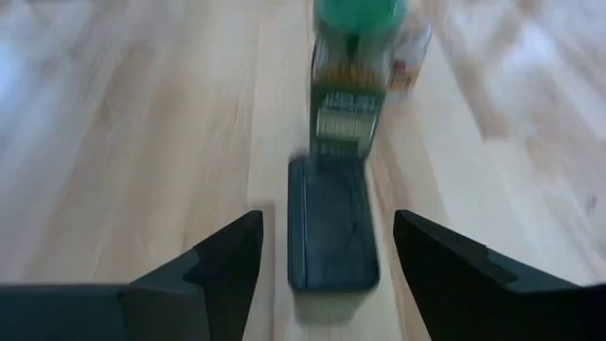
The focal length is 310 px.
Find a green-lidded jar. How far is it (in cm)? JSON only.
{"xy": [356, 24], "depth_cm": 13.6}
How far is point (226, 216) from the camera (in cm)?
20.3
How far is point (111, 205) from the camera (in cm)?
20.8
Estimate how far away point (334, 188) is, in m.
0.119
